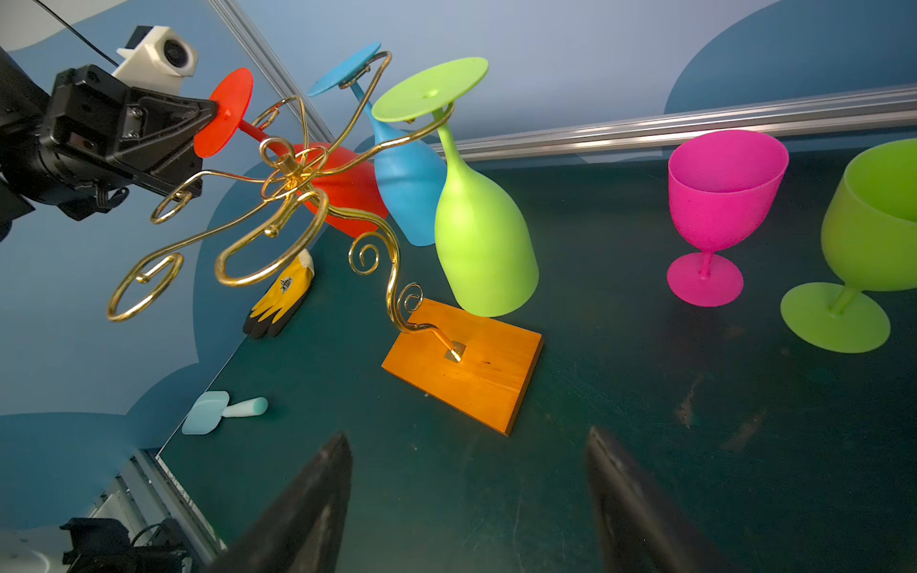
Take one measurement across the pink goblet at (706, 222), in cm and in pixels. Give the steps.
Real size ≈ 18.3 cm
Edges: (679, 297), (740, 130)
Size in the image = √((740 − 679)² + (297 − 130)²) = 178 px
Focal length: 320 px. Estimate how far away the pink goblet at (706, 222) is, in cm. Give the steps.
Distance from the camera = focal length × real size / size in the image = 320 × 18.3 / 178 = 32.9 cm
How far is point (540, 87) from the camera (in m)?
0.547
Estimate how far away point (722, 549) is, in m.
0.261
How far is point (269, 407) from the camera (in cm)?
55.7
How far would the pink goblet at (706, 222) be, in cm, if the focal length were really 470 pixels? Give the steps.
Distance from the camera = focal length × real size / size in the image = 470 × 18.3 / 178 = 48.3 cm
